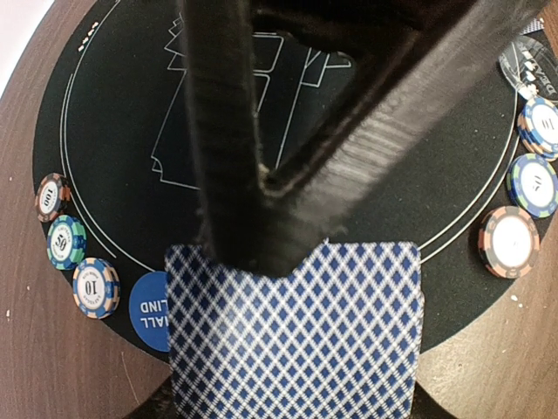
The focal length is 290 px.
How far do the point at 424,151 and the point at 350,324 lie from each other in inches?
4.97

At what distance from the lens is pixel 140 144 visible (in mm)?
182

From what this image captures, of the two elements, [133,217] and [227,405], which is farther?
[133,217]

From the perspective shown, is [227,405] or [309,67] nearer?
[227,405]

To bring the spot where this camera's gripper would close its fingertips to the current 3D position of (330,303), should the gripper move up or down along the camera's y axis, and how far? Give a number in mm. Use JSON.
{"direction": "up", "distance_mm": 34}

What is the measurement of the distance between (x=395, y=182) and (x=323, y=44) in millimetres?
93

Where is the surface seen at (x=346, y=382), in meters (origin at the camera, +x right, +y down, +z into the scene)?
(0.014, 0.038, 0.060)

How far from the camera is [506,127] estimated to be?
14.4 cm

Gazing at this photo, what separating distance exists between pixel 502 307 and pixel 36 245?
0.348 meters

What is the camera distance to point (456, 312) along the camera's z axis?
0.135m

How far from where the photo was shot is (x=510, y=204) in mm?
138

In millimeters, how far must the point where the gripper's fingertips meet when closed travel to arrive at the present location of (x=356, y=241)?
78

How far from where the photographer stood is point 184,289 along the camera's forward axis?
0.219 ft

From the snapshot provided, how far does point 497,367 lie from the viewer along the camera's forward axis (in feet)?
0.414

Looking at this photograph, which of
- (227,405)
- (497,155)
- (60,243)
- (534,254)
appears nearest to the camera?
(227,405)

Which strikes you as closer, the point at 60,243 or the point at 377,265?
the point at 377,265

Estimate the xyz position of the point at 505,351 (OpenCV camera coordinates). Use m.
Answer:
(0.128, 0.078, 0.127)

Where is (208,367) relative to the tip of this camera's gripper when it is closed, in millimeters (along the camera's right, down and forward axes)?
(-20, -17, -29)

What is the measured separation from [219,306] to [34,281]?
238 millimetres

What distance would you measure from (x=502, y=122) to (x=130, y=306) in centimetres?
26.2

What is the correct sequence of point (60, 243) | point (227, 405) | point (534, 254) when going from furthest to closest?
point (60, 243)
point (534, 254)
point (227, 405)

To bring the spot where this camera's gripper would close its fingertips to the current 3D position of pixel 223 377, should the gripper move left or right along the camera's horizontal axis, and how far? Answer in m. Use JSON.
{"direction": "left", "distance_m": 0.016}

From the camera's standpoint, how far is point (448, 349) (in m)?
0.134

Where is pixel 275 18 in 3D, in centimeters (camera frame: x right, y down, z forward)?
(-0.3, -5.9, 7.4)

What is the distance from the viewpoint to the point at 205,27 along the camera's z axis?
28 millimetres

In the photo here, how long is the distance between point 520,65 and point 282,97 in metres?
0.176

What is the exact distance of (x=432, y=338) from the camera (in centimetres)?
13.5
